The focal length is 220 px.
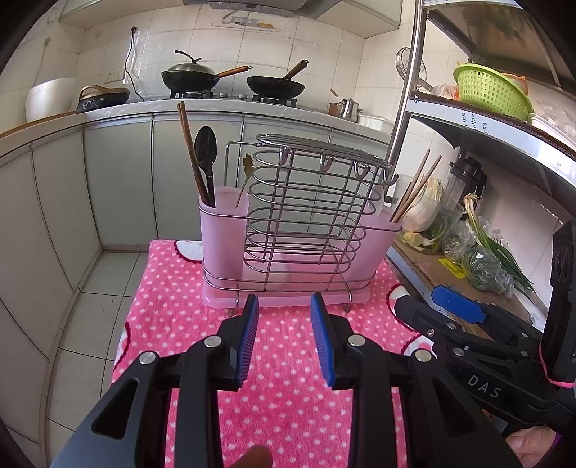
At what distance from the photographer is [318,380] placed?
0.245 meters

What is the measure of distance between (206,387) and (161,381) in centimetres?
2.3

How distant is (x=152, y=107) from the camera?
25.85 inches

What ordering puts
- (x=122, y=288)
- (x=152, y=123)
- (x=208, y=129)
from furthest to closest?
(x=122, y=288) > (x=152, y=123) > (x=208, y=129)

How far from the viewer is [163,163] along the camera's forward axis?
818 mm

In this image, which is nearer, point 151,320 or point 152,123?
point 151,320

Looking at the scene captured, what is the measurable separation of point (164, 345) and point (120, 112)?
3.129 feet

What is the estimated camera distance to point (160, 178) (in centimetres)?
85.1

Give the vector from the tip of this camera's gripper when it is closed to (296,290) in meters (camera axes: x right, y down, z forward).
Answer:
(0.014, 0.032, 0.190)

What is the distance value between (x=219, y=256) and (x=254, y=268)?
77 mm

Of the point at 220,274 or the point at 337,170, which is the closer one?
the point at 220,274

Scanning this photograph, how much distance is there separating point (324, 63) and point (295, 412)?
1.741 meters

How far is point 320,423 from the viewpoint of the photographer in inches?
7.66

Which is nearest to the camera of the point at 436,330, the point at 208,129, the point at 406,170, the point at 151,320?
the point at 436,330

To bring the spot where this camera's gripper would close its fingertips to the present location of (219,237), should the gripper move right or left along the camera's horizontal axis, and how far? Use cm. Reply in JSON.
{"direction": "left", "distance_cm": 7.6}

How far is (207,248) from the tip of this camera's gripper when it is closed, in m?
0.167

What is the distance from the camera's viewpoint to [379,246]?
299mm

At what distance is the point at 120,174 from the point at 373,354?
1.120 m

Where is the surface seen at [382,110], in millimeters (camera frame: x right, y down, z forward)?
(571, -799, 1064)

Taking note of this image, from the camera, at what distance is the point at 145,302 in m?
0.276

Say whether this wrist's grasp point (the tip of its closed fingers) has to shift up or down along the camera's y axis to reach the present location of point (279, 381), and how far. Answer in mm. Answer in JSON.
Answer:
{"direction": "down", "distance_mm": 135}

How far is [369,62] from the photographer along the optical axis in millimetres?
1077

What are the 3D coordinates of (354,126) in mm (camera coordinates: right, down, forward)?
(324, -561, 921)

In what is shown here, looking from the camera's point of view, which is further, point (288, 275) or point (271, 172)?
point (271, 172)

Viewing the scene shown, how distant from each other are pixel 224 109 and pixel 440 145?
92.9cm

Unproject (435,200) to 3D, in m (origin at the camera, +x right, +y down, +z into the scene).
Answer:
(0.396, -0.117, 0.491)

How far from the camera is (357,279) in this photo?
33.7cm
